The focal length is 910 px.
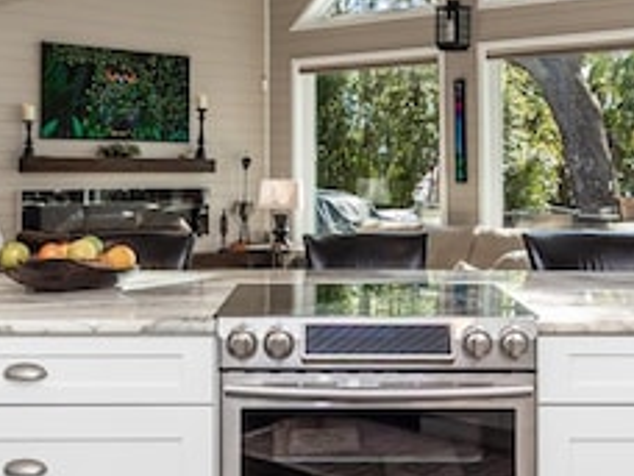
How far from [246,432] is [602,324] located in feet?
2.91

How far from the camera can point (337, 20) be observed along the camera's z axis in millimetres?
8595

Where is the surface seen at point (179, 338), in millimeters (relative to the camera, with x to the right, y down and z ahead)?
(-325, 235, 2253)

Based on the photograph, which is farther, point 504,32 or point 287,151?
point 287,151

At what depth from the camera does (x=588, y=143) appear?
23.2ft

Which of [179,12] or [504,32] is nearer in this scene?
[504,32]

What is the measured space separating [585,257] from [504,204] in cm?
427

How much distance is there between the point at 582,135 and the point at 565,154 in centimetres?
21

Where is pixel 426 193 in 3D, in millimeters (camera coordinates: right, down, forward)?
(1000, -411, 8164)

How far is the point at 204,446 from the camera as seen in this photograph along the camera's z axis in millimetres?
2255

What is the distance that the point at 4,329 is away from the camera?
2.25 m

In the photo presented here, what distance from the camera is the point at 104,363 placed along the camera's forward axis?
2.27 m

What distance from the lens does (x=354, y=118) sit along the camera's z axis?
8833 mm

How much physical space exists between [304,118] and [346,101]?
1.50 feet

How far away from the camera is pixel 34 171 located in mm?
7782

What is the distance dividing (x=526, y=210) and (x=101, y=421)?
222 inches

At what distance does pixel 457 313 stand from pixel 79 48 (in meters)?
6.55

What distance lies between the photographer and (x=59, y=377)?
2.28 meters

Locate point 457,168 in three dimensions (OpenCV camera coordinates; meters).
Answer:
(1.19, -0.59, 7.59)

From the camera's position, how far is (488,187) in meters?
7.49
